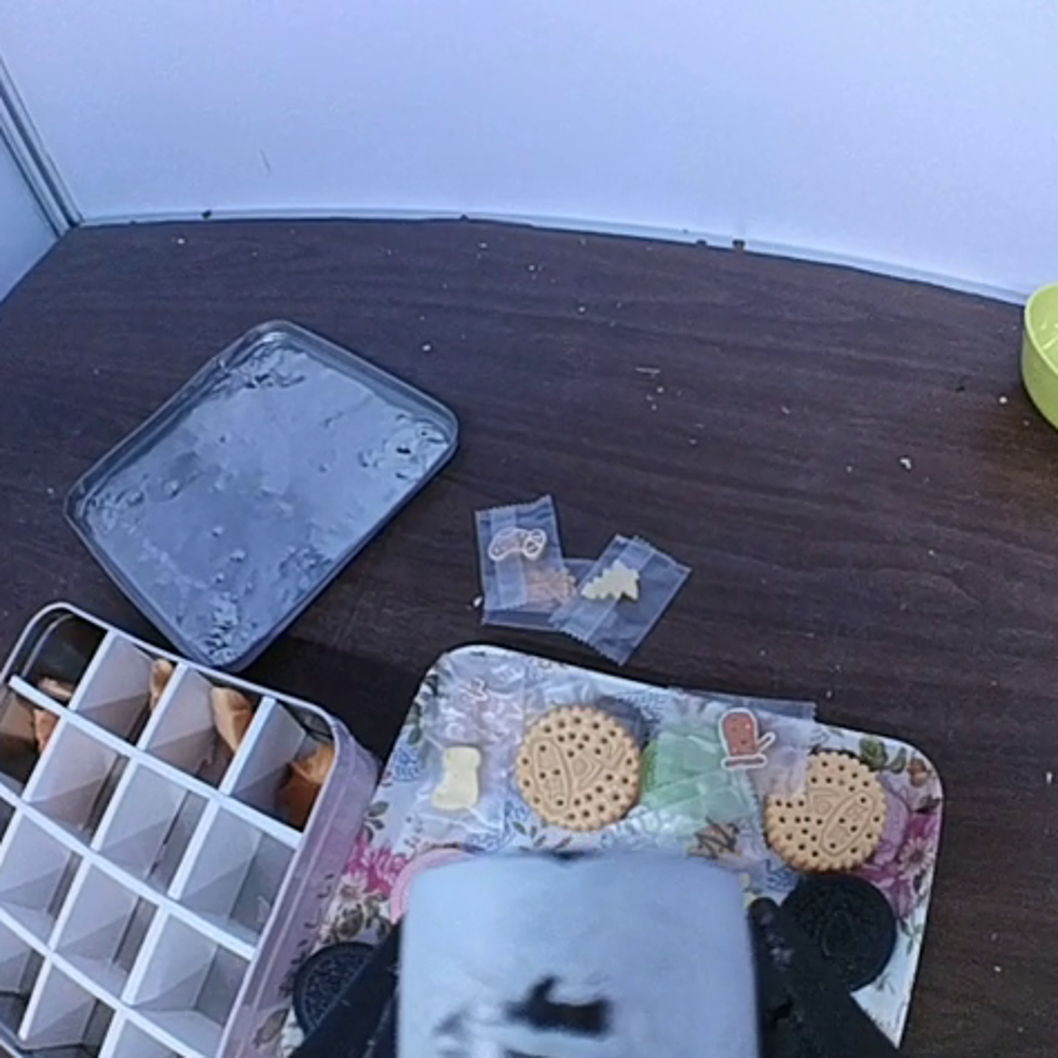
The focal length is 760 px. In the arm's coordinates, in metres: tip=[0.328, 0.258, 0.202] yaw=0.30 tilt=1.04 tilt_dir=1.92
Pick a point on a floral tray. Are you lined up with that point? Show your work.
Floral tray: at (483, 693)
Going straight down, the gripper lands at: (592, 935)
Gap right in the picture ≈ -0.057 m
Gap up in the picture ≈ 0.113 m
Picture right, in the arm's axes = (cos(yaw), sin(yaw)) = (cos(0.30), sin(0.30)) = (0.955, 0.296)
Picture up, in the arm's axes = (-sin(yaw), cos(yaw)) = (-0.296, 0.955)
Move = gap right × picture right + gap up × picture up = -0.057 × (0.955, 0.296) + 0.113 × (-0.296, 0.955) = (-0.088, 0.091) m
Target = tip + move = (0.328, 0.258) + (-0.088, 0.091) = (0.240, 0.349) m
Length of the move = √((-0.088)² + 0.091²) = 0.127 m
Lined up (within 0.02 m)? 0.127 ≥ 0.02, so no
